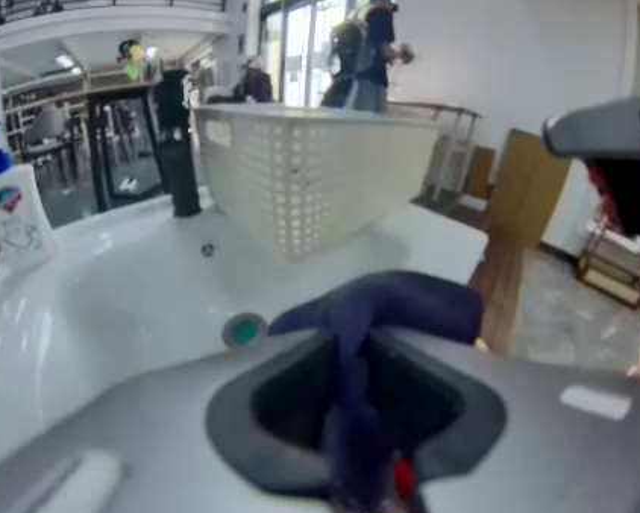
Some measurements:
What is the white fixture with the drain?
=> A sink
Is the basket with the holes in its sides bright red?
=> No, the basket is cream or off-white.
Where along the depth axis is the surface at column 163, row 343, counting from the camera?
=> I'd estimate 6.3 in.
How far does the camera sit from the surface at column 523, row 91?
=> Roughly 44.8 in from the viewpoint.
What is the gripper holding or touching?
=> A dark purple cloth item
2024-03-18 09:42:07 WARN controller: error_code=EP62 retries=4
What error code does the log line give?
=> EP62
